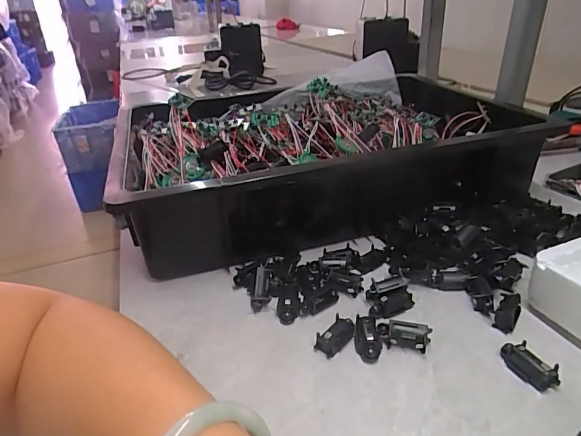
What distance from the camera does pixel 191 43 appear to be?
2.326 m

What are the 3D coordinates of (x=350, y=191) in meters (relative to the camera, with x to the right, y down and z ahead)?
(0.056, -0.025, 0.394)

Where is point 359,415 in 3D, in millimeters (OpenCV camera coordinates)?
(42, 119, 255)

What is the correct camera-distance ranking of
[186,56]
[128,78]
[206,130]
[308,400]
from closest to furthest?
[308,400]
[206,130]
[128,78]
[186,56]

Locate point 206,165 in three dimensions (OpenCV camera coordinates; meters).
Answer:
(-0.088, -0.055, 0.444)

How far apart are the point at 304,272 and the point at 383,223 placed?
0.110 m

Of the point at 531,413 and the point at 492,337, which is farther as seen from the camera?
the point at 492,337

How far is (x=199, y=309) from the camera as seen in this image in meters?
0.346

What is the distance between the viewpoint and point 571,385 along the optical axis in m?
0.262

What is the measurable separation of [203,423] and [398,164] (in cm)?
27.8

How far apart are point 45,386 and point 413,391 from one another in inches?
8.12

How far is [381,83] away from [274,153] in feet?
0.913

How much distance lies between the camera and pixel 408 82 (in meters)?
0.660

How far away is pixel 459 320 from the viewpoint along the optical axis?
0.320m

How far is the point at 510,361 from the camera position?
0.912 feet

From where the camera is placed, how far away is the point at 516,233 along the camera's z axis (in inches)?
15.33

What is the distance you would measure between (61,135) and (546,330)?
255.2cm

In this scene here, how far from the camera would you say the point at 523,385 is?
26.5cm

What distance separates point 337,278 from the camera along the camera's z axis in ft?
1.177

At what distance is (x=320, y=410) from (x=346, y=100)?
1.458ft

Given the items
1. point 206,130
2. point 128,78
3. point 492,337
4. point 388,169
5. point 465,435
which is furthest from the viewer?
point 128,78

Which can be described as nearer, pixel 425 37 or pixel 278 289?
pixel 278 289

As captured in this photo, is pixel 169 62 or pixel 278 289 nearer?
pixel 278 289
